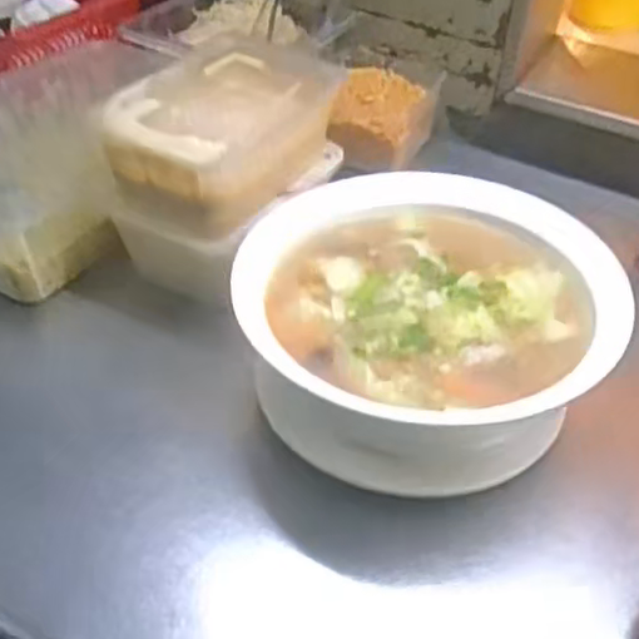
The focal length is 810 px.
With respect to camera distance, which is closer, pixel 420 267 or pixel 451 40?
pixel 420 267

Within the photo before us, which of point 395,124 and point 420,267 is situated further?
point 395,124

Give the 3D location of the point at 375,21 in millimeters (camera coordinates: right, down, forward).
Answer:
(53, -276, 777)

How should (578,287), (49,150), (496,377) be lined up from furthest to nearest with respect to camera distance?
(49,150) → (578,287) → (496,377)

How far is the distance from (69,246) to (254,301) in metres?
0.20

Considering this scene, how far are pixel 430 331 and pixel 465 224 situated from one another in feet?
0.35

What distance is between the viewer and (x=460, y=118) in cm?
77.2

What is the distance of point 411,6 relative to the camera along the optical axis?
748mm

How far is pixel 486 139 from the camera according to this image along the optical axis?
0.77m

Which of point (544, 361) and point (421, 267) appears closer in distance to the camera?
point (544, 361)

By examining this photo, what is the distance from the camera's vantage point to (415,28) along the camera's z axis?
2.485 feet

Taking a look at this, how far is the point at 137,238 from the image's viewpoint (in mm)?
589

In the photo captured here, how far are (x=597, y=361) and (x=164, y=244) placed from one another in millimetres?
302

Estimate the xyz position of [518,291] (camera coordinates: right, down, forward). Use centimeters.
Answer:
(12.5, -1.8, 51.0)

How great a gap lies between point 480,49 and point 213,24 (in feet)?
0.79

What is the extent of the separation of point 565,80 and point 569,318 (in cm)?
35.6

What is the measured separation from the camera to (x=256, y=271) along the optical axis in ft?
1.61

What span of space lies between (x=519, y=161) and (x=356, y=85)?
0.17m

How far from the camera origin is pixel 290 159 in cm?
59.7

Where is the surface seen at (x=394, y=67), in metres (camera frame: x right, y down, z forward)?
(0.071, -0.237, 0.784)

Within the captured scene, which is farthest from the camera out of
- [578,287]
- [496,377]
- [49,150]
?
[49,150]

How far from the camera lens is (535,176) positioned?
75.4cm

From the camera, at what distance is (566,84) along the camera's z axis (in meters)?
0.76
